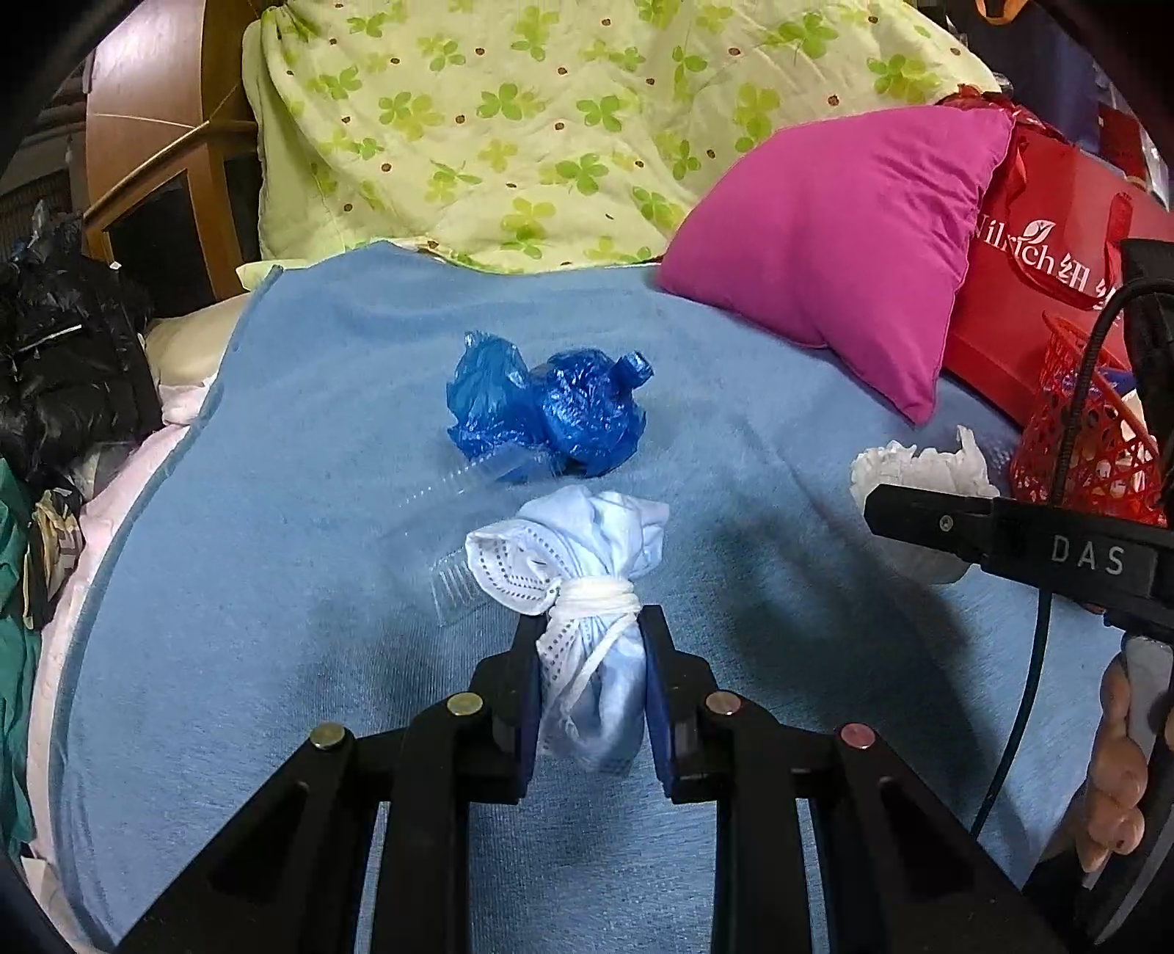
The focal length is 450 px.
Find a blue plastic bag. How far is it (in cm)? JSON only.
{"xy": [572, 405], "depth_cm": 21.7}
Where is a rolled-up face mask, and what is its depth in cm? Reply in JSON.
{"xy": [572, 551], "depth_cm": 12.0}
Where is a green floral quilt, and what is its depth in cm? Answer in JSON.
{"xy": [499, 137], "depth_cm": 65.9}
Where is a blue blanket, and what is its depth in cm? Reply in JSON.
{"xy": [250, 614], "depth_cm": 19.4}
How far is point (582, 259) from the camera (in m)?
0.703
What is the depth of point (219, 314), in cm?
51.4
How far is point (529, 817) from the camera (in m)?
0.131
